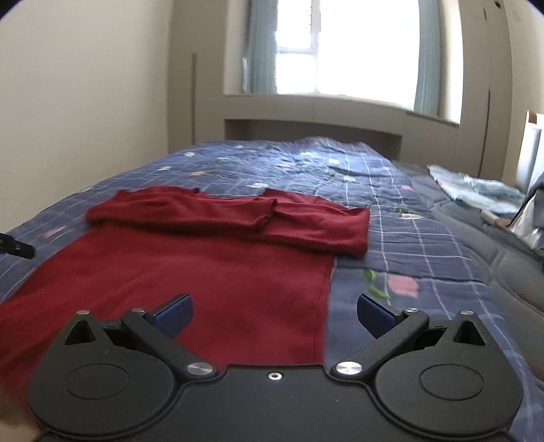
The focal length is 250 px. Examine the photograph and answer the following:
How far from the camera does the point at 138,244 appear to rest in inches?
13.27

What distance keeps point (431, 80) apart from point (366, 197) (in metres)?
2.12

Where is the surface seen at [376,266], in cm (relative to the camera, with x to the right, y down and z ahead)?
(13.1, 4.2, 30.8)

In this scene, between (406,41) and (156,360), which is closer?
(156,360)

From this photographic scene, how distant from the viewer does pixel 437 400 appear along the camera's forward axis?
38mm

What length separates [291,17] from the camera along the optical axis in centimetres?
186.6

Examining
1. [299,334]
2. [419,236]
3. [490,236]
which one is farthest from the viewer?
[490,236]

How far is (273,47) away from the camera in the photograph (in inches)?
74.13

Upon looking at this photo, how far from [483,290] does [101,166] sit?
6.172 ft

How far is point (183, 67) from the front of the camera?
1.69 meters

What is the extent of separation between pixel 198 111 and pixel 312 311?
206.6 cm

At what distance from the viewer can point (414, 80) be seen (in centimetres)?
179.4

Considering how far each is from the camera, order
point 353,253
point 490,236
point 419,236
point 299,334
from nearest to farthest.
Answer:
point 299,334 → point 353,253 → point 419,236 → point 490,236

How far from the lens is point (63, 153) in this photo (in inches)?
40.34

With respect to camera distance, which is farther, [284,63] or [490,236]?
[284,63]

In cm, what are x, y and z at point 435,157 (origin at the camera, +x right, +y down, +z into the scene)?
(123.2, -58.1, 161.0)

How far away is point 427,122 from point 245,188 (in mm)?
1676

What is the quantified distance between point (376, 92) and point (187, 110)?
5.643ft

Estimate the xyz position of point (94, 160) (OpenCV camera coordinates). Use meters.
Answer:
(-1.161, -0.471, 1.283)

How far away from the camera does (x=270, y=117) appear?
1783 mm

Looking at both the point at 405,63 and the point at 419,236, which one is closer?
the point at 419,236

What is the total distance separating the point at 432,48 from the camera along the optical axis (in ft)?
4.96

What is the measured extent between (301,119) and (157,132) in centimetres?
118.1
